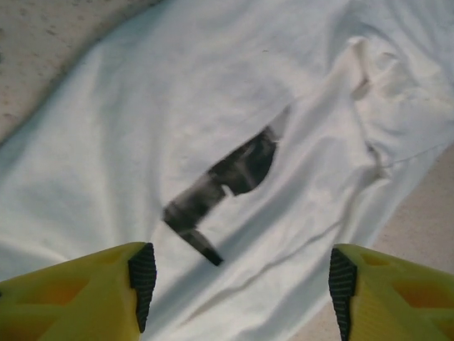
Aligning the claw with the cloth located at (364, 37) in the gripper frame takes 11.0 centimetres to the right and 2.4 centimetres up.
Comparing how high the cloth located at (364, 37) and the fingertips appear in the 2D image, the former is higher.
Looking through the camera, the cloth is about 29.0 centimetres away.
